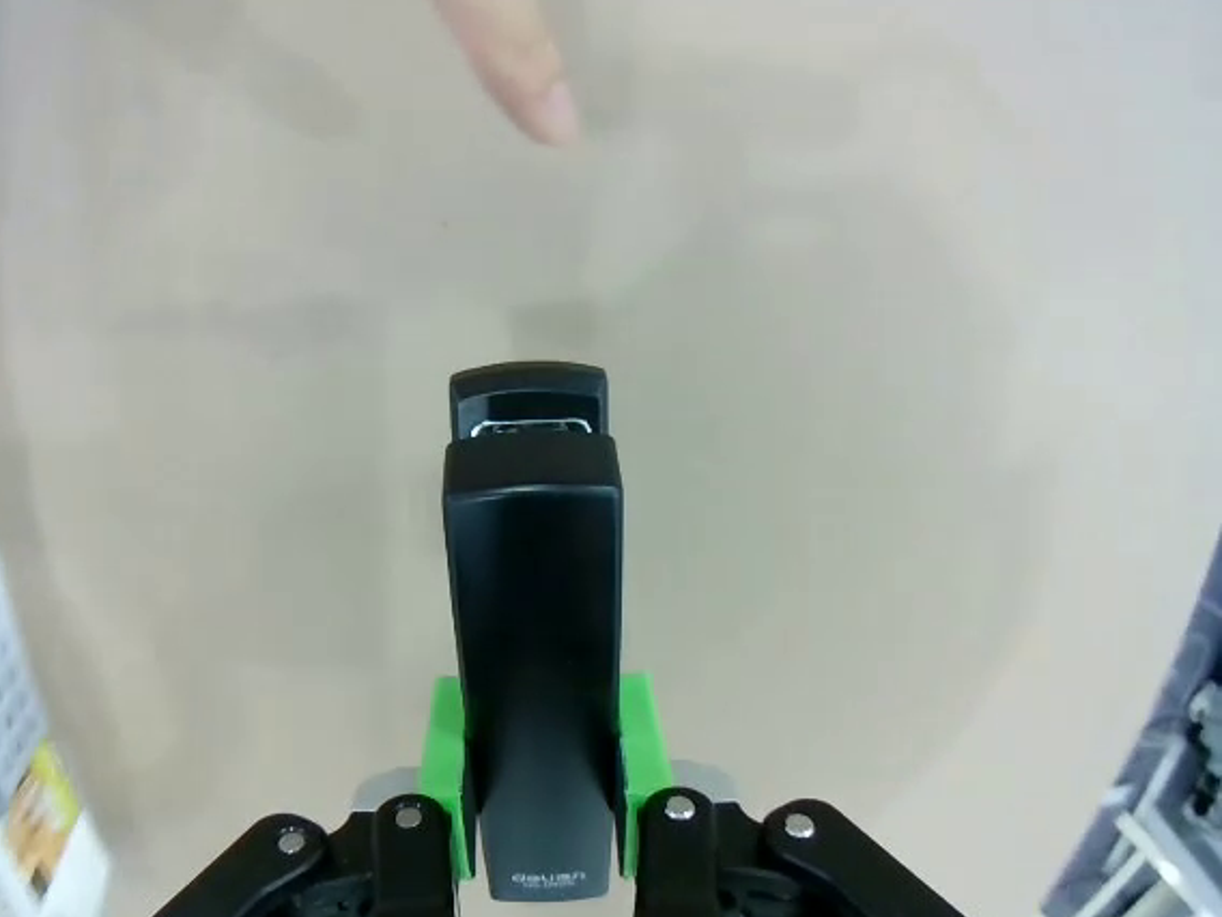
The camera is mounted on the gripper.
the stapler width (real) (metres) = 0.025
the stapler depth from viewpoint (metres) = 0.116
